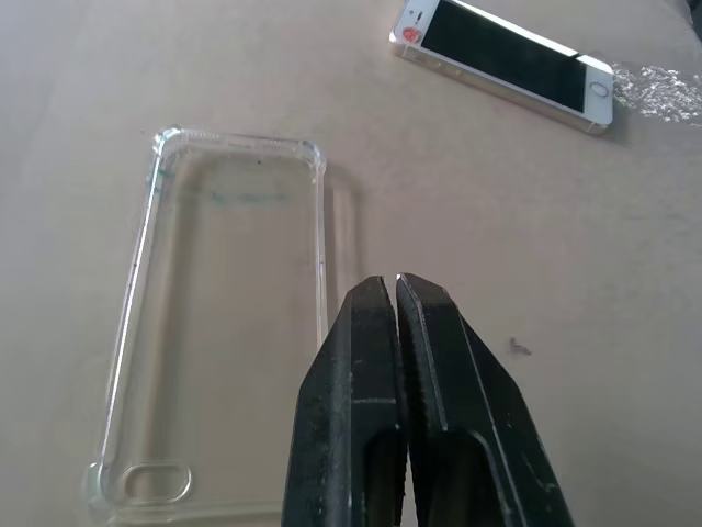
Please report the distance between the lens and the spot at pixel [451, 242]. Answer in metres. The spot at pixel [451, 242] sits about 0.168 m away.
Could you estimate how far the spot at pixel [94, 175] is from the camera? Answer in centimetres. 15.4 cm from the camera.
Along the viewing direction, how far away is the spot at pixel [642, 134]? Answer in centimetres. It's 22.3 cm away.
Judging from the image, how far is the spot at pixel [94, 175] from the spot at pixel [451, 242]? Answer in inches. roughly 5.3 in
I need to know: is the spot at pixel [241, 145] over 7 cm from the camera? yep
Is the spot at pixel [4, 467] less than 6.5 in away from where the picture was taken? yep
